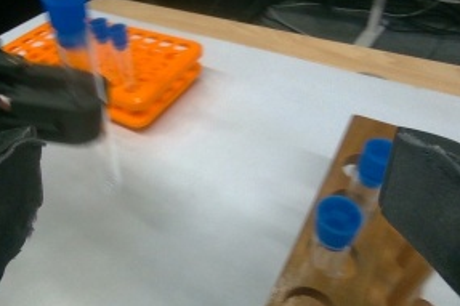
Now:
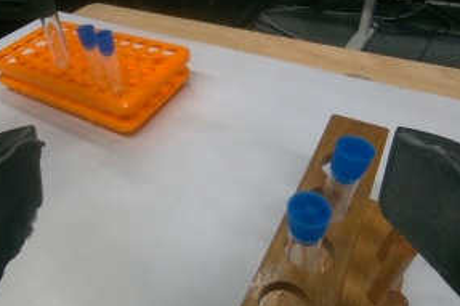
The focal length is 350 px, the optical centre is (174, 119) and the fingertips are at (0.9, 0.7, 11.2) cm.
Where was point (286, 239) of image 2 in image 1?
[308, 243]
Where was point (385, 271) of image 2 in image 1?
[406, 277]
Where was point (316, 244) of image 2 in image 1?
[344, 250]
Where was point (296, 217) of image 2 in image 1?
[325, 222]
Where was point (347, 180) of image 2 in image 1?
[374, 184]
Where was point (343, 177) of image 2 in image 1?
[371, 180]
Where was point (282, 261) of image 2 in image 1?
[306, 266]
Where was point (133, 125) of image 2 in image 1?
[145, 121]
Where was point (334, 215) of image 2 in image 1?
[363, 221]
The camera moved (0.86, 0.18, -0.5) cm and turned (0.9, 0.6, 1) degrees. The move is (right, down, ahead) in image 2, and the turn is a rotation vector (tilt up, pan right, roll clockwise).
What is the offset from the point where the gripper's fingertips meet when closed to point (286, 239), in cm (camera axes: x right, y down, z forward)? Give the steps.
Same point in image 1: (308, 243)
Lens distortion: small
Without the rotation = (308, 243) rotated by (-0.9, -0.6, -1) degrees = (307, 246)
Shift in x = 307 − 286 = 21 px
Pixels from centre = 307 − 174 = 133 px
Depth = (focal length × move right − pixels from centre × move ahead) ÷ shift = (350 × 0.86 − 133 × (-0.5)) ÷ 21 = (301 − (-66.5)) ÷ 21 = 367.5 ÷ 21 = 17.5 cm
Right of the camera = (x − centre x) × depth ÷ focal length = (286 − 174) × 17.5 ÷ 350 = 5.6 cm
Down from the camera = (y − centre y) × depth ÷ focal length = (239 − 119) × 17.5 ÷ 350 = 6.0 cm
From the fingertips = (right, down, depth) − fingertips = (5.6, 6.0, 17.5) − (0.9, 0.7, 11.2) = (4.7, 5.3, 6.3) cm
Would closing now pinch that exact spot? no
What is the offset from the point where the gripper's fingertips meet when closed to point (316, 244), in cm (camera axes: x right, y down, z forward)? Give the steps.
Same point in image 1: (344, 250)
Lens distortion: small
Without the rotation = (344, 250) rotated by (-0.9, -0.6, -1) degrees = (343, 253)
Shift in x = 343 − 316 = 27 px
Pixels from centre = 343 − 174 = 169 px
Depth = (focal length × move right − pixels from centre × move ahead) ÷ shift = (350 × 0.86 − 169 × (-0.5)) ÷ 27 = (301 − (-84.5)) ÷ 27 = 385.5 ÷ 27 = 14.3 cm
Right of the camera = (x − centre x) × depth ÷ focal length = (316 − 174) × 14.3 ÷ 350 = 5.8 cm
Down from the camera = (y − centre y) × depth ÷ focal length = (244 − 119) × 14.3 ÷ 350 = 5.1 cm
From the fingertips = (right, down, depth) − fingertips = (5.8, 5.1, 14.3) − (0.9, 0.7, 11.2) = (4.9, 4.4, 3.1) cm
Would closing now pinch that exact spot? no
